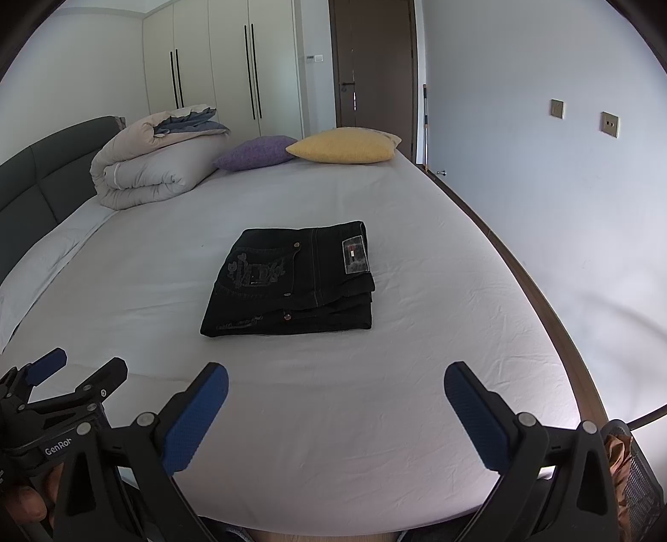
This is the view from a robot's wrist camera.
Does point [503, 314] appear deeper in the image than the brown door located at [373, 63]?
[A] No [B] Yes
A
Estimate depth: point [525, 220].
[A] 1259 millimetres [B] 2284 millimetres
A
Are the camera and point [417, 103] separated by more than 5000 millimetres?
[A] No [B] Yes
A
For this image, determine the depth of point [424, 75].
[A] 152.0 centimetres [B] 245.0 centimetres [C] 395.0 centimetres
B
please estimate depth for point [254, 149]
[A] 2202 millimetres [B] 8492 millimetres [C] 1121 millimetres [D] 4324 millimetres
C
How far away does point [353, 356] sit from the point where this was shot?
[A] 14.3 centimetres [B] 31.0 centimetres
B
